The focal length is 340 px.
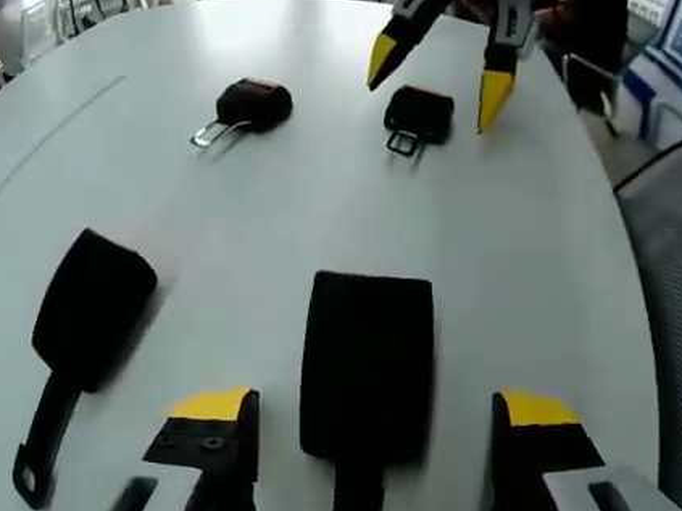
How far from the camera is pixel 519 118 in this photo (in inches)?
10.76

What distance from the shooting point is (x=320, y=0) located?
20.99 inches

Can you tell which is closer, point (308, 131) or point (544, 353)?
point (544, 353)

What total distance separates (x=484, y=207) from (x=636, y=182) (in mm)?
159

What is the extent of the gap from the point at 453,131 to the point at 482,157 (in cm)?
3.6

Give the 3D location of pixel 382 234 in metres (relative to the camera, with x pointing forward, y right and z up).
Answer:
(0.185, 0.023, 0.011)

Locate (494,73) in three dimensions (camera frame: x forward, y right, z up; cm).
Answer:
(20.0, 10.7, 12.9)

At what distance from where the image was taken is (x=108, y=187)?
0.677 ft

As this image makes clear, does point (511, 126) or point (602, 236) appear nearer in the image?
point (602, 236)

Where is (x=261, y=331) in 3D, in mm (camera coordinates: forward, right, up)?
(151, -36, -35)

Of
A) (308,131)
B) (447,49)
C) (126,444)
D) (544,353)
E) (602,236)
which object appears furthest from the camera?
(447,49)

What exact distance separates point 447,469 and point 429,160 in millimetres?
191

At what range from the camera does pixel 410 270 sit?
17.2 cm

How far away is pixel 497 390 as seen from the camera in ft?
0.437

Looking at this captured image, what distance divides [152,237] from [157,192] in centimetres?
4.0

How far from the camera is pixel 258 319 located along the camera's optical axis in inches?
6.06

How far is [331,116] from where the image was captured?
0.256 meters

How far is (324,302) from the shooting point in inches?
5.10

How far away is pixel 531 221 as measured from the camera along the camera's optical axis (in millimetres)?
193

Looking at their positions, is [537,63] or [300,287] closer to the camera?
[300,287]

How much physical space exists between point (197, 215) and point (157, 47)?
395 mm

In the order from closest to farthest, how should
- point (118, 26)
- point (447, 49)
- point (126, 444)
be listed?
point (126, 444)
point (447, 49)
point (118, 26)

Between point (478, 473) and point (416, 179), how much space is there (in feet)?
0.566
